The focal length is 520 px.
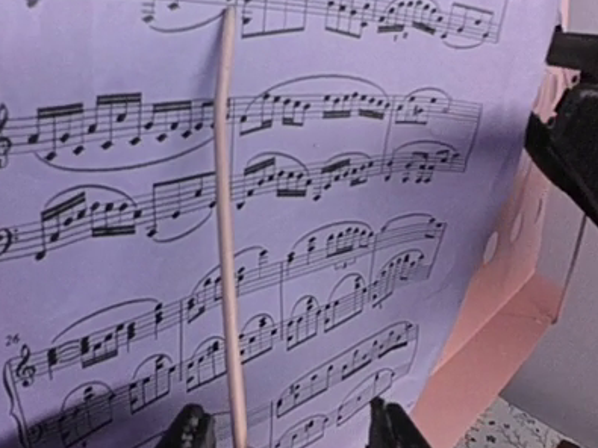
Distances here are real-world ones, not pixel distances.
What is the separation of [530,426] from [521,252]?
61.3 centimetres

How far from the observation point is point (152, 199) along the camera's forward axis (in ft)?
0.331

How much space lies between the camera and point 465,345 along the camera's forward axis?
11.56 inches

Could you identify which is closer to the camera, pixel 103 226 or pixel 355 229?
pixel 103 226

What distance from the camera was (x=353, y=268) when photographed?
0.161 metres

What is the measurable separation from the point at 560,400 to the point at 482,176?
31.62 inches

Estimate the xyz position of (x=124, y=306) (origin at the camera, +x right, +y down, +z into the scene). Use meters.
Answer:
(-0.036, 0.018, 0.103)

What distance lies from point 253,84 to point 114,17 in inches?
1.50

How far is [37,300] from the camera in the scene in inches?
3.39

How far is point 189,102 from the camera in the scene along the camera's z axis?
9.9 cm

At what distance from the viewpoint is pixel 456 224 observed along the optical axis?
0.191 metres

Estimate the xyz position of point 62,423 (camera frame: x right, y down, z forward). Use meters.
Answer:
(-0.050, 0.044, 0.099)

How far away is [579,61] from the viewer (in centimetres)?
17.0

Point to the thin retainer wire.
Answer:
[229, 247]

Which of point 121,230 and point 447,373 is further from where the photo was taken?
point 447,373

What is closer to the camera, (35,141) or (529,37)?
(35,141)

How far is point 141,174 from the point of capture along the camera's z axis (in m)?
0.097

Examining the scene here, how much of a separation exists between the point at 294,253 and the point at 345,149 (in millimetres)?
32
